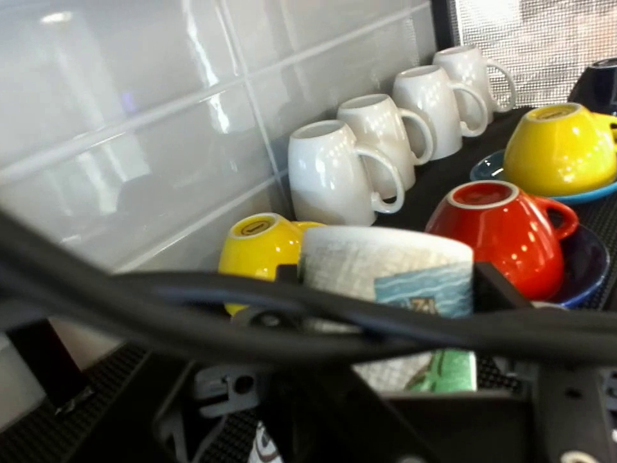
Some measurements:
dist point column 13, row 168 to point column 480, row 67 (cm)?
approx. 56.2 cm
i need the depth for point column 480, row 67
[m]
approx. 0.635 m
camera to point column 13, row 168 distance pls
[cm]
approx. 32.0 cm
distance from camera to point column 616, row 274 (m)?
approx. 0.313 m
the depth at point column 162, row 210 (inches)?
approx. 15.9 in
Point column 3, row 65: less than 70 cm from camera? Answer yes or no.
yes
